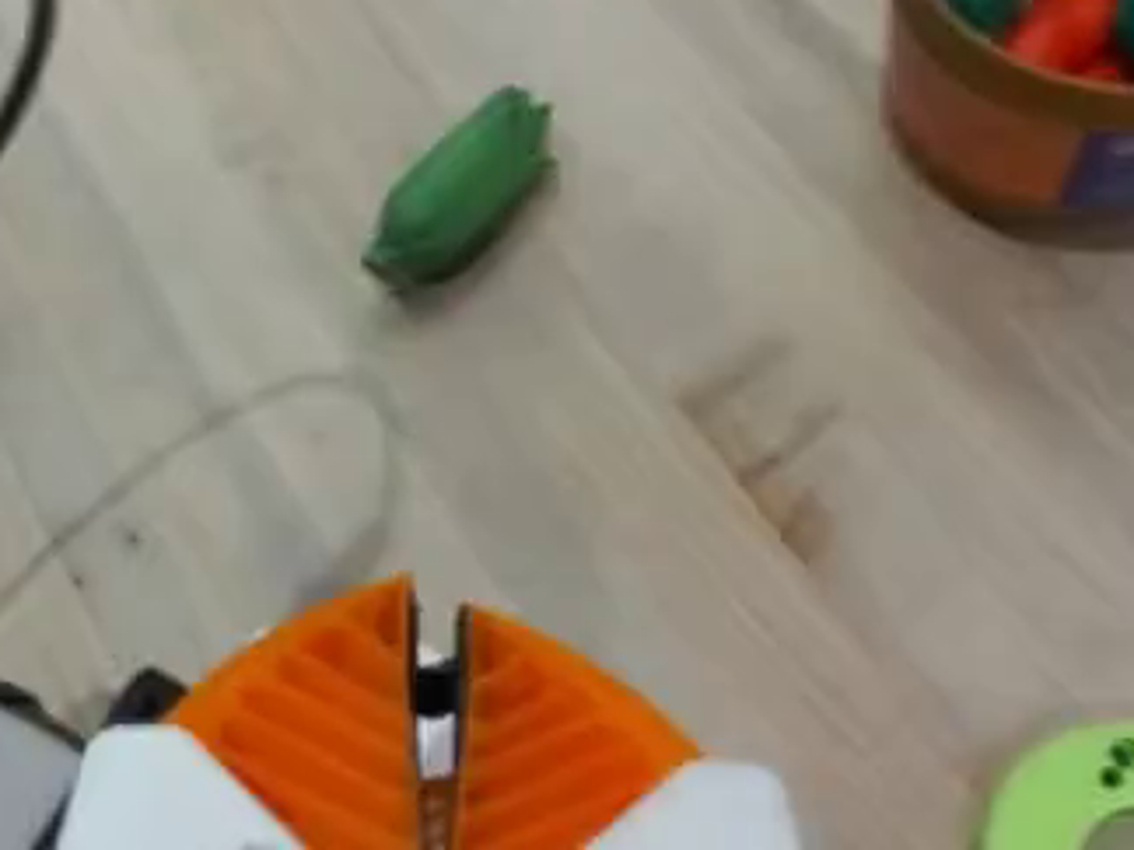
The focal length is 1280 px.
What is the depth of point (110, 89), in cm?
56.5
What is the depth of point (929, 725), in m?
0.419
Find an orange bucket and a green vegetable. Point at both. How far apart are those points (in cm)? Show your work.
Orange bucket: pixel (1097, 99), depth ≈ 36.9 cm
Green vegetable: pixel (460, 187), depth ≈ 47.7 cm
Difference in the image plane ≈ 17.9 cm
Depth difference = 47.7 - 36.9 = 10.8 cm
Distance = sqrt(difference in the image plane^2 + depth difference^2) = sqrt(17.9^2 + 10.8^2) = 20.9 cm
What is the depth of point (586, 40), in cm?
52.2
